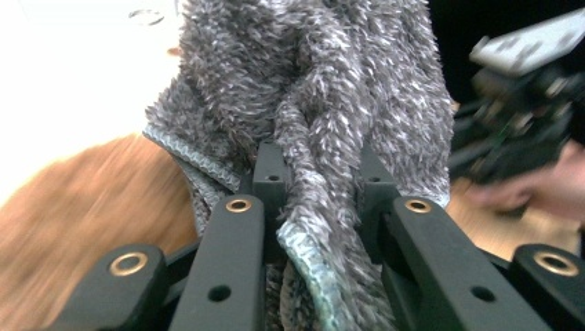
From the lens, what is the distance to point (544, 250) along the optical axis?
6.1 centimetres

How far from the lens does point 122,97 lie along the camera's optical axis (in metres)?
0.36

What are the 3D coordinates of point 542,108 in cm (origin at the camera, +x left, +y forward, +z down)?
(-17.4, 20.6, -4.0)

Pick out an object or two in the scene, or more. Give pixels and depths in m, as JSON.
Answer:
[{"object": "grey fuzzy cloth", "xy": [311, 88], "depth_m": 0.096}]

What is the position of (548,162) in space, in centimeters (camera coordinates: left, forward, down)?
(-19.3, 22.4, -0.3)

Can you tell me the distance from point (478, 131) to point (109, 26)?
1.772 feet

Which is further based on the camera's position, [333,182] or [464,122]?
[464,122]

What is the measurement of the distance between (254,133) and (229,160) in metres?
0.02

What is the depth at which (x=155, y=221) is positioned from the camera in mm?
250

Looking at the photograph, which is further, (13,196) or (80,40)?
(80,40)

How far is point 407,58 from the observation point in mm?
117

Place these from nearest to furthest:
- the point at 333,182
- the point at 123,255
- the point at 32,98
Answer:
1. the point at 123,255
2. the point at 333,182
3. the point at 32,98

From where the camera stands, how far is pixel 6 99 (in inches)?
12.87

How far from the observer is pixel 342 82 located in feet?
0.31

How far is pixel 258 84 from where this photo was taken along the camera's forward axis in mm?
112

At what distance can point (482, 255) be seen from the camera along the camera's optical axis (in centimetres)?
5.8

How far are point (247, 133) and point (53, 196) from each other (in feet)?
0.77

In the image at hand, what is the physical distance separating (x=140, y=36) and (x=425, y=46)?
48.4cm
